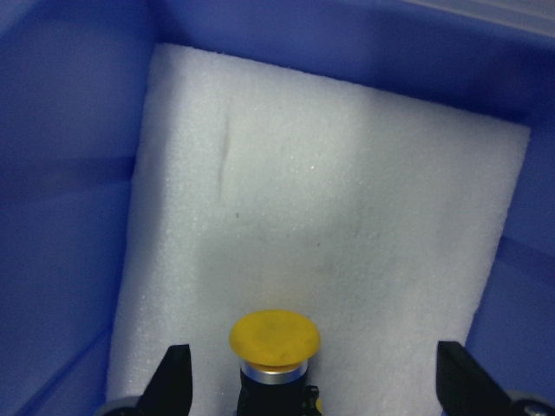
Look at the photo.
[request] How far is the yellow-capped button at (274, 337) displaced sideways from the gripper fingers? Measure in m.
[reply] That's 0.015 m to the left.
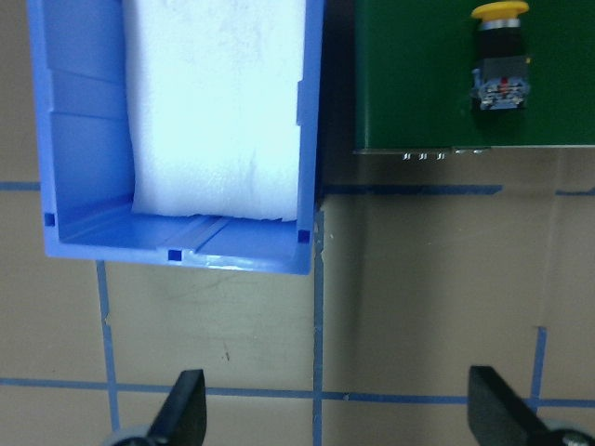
[request] How far is the yellow-capped button displaced sideways from the gripper fingers? Measure in m.
[reply] That's 0.128 m to the right.
